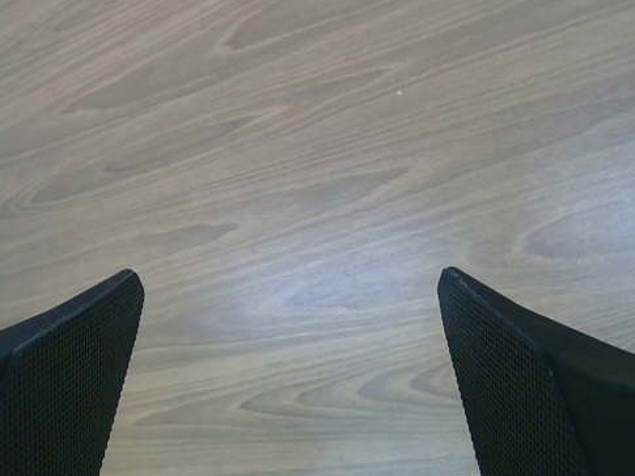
How far off is point (441, 102) from whoever took this picture? A rough figure will do. -> roughly 13 inches
Depth estimate for point (414, 460), please. A rough figure will do. -> roughly 13 inches
Point (295, 338) is how far from the camera? A rough figure will do. -> roughly 14 inches
